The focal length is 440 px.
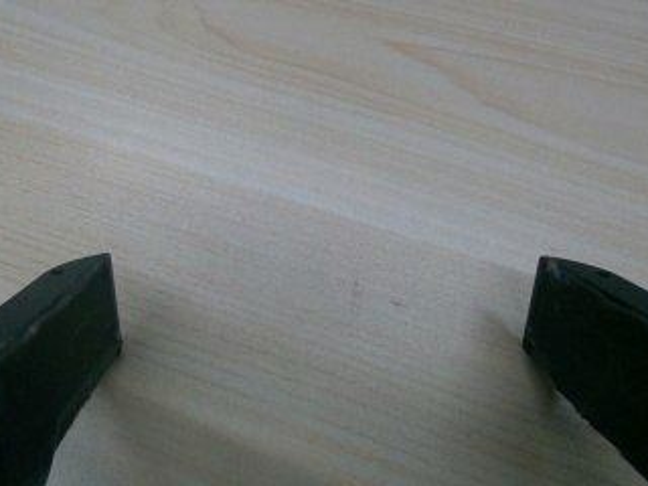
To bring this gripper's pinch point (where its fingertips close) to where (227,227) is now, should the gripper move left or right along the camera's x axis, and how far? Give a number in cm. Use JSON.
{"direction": "left", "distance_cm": 2.3}

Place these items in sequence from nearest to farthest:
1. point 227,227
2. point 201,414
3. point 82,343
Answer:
point 82,343 < point 201,414 < point 227,227

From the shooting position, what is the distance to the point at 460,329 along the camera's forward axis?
105 millimetres

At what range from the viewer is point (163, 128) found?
12.4 centimetres

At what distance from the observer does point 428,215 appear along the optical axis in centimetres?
11.8

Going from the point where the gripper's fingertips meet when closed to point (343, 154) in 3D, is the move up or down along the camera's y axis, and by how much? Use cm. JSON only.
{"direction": "up", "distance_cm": 3.1}

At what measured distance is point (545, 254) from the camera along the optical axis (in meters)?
0.116

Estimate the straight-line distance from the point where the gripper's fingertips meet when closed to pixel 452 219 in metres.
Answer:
0.037

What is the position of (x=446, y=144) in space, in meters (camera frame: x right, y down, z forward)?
(0.035, -0.028, 0.129)

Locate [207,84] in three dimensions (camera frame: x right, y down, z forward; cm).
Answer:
(-3.6, -4.9, 13.3)

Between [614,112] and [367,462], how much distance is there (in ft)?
0.412

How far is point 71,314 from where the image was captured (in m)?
0.064

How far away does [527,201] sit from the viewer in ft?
0.402

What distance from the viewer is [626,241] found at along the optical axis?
12.0 centimetres

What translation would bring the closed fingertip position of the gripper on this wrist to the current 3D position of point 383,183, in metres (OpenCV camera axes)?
(0.018, -0.023, 0.009)

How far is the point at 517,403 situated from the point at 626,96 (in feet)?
0.346

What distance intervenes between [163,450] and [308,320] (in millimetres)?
41

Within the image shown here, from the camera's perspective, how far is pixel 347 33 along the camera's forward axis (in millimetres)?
148

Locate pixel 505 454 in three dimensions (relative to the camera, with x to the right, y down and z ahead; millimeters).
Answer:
(37, 43, 93)

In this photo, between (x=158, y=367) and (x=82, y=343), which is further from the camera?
(x=158, y=367)

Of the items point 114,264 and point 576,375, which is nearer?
point 576,375

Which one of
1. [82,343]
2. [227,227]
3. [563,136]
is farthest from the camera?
[563,136]

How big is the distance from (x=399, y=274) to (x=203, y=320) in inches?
1.90

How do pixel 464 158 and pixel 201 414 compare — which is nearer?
pixel 201 414

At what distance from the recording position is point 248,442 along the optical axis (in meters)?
0.089

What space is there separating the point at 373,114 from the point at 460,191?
3.4 cm

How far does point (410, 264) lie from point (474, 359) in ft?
0.085
